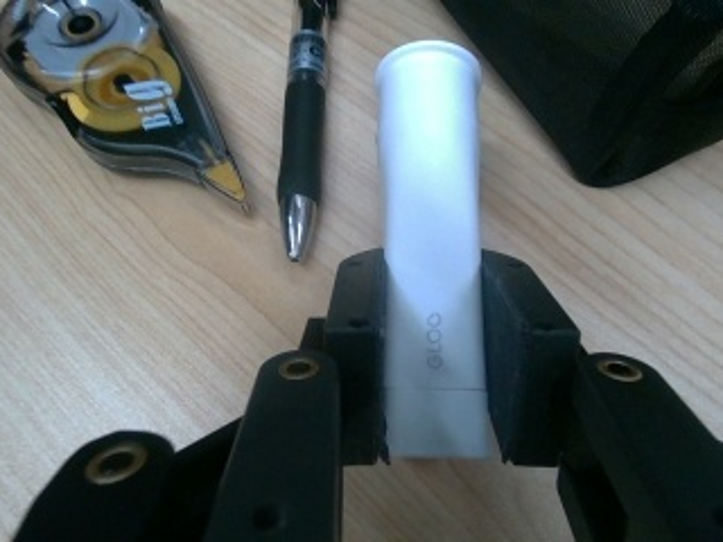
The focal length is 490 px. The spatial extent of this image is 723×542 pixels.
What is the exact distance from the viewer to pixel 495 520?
0.10 m

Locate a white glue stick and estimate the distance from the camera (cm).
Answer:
(428, 213), 9.5 cm

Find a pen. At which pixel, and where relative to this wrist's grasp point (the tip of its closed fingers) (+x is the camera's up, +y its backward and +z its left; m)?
(306,125), offset (0.047, -0.024, 0.028)

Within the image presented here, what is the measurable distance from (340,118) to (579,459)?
113mm

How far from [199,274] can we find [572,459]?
9.7cm

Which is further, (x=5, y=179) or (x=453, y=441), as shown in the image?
(x=5, y=179)

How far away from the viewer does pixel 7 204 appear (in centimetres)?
14.0

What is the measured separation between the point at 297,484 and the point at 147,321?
8.8cm

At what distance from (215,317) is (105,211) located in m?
0.05

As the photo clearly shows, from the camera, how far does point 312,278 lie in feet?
0.42

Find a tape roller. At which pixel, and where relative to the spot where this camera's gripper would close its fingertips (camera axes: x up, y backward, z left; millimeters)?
(118, 91), offset (56, -25, 80)

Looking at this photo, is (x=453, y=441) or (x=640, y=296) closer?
(x=453, y=441)

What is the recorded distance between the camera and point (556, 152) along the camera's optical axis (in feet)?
0.46

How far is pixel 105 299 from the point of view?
0.13m

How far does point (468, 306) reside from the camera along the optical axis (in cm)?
9.2

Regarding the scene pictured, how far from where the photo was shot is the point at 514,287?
3.31 inches

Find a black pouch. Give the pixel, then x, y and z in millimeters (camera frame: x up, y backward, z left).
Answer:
(638,77), at (42, -103, -60)

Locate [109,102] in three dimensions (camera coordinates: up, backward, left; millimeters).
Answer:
(46, -136, 69)

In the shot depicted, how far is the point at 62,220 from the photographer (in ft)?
0.45

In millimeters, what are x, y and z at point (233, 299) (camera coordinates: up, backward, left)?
(-7, -127, 32)

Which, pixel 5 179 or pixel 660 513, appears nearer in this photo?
pixel 660 513
